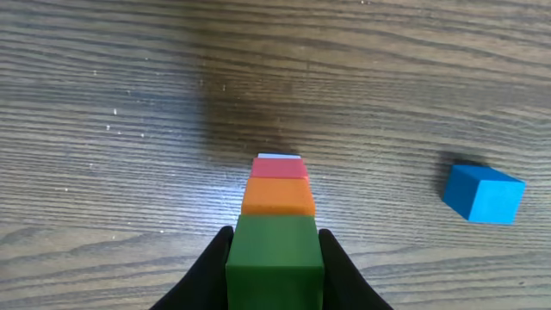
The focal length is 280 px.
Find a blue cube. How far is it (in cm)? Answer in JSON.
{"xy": [483, 195], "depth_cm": 15.3}
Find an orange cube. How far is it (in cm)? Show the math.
Position in the image: (276, 196)
Endpoints: (245, 196), (313, 197)
Size in the image = √((313 − 245)² + (197 − 196)²) = 68 px
Real size ≈ 2.5 cm
Depth = focal length × real size ÷ size in the image = 280 × 2.5 ÷ 68 = 10.3 cm
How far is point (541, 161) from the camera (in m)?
0.176
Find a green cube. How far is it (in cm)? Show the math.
Position in the image: (274, 265)
Endpoints: (227, 262), (322, 262)
Size in the image = 322 − 227 = 95 px
Real size ≈ 2.5 cm
Depth = focal length × real size ÷ size in the image = 280 × 2.5 ÷ 95 = 7.4 cm
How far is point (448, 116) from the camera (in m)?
0.167
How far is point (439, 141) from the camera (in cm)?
17.1
